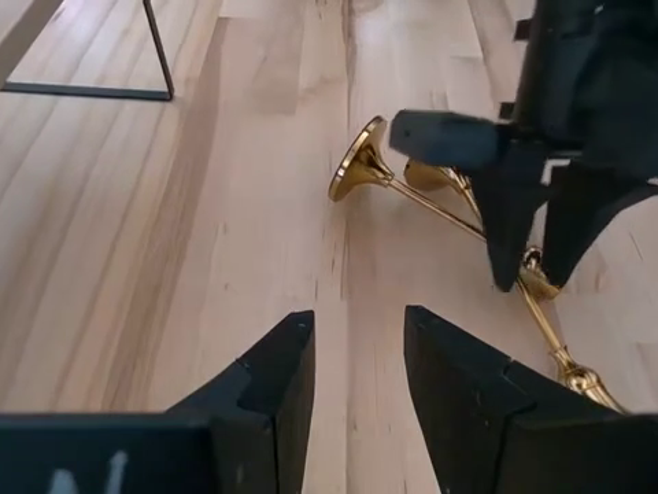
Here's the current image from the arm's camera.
- How far from the camera would you say point (425, 380) is? Measure in cm. Digits only.
= 8.9
- What distance separates point (657, 386) from the camera? Measure in cm. Digits only.
= 26.7
- Which is closer: point (646, 85), point (265, 327)?
= point (646, 85)
- What depth does the camera see point (63, 132) at? Measure in cm. Digits only.
= 35.7
- How far is point (265, 327) located from point (425, 380)? Measure in cm. Digits only.
= 19.4
- Estimate the depth separation of point (189, 61) relative to point (7, 294). Measure in cm. Digits only.
= 14.4
